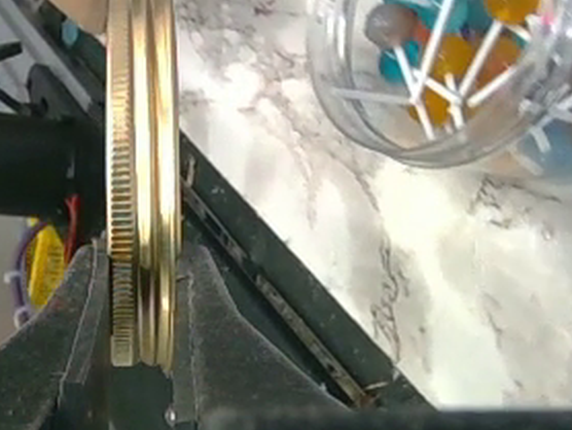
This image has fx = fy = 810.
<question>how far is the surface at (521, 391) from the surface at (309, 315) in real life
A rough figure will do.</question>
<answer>101 millimetres</answer>
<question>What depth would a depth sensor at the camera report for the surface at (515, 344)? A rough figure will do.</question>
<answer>252 millimetres</answer>
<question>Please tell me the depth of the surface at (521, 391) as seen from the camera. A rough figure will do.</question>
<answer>250 millimetres</answer>
